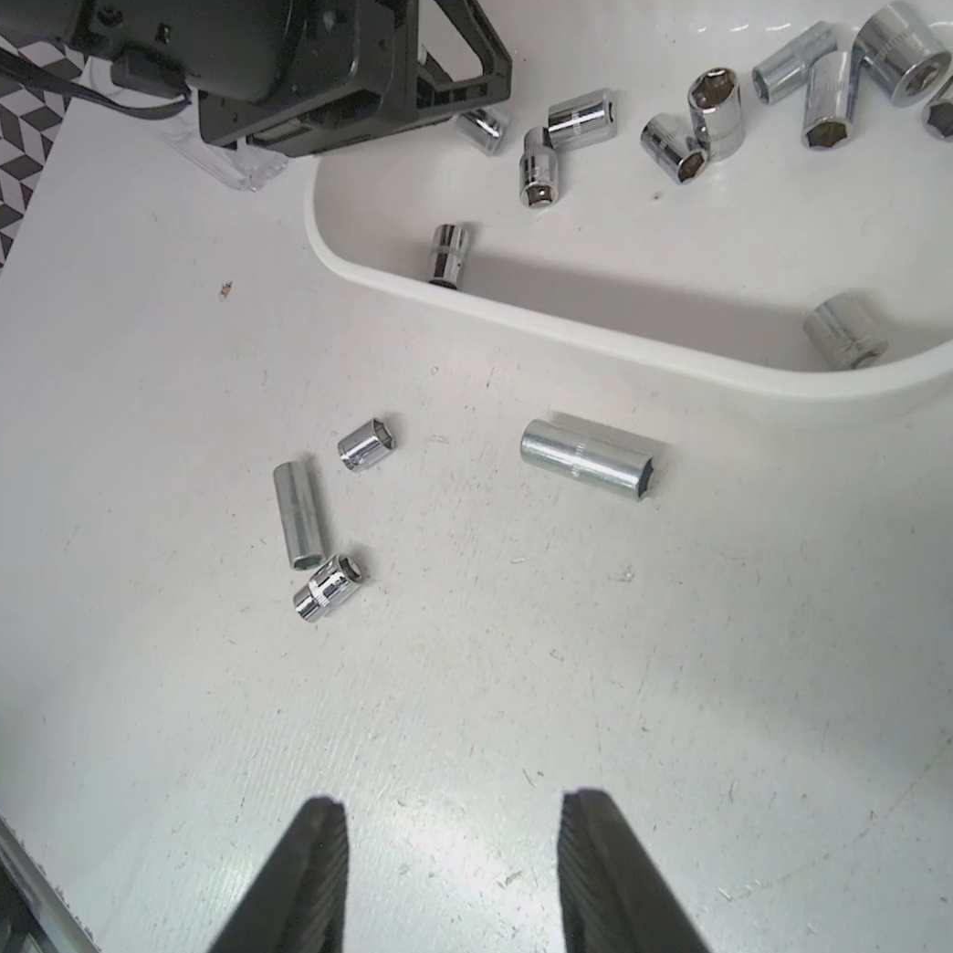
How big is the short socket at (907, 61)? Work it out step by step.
Real size ~ 2.9 cm
Opposite edges: (872, 16), (928, 88)
Size in the image = sqrt((928 - 872)**2 + (88 - 16)**2) = 91 px
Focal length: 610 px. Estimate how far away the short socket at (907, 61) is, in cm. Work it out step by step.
Depth = focal length * real size / size in the image = 610 * 2.9 / 91 = 19.4 cm
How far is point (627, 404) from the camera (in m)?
0.224
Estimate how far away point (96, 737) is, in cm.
32.6
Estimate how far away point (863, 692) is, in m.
0.172
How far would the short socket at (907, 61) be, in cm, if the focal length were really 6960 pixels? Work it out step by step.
Depth = focal length * real size / size in the image = 6960 * 2.9 / 91 = 221.8 cm
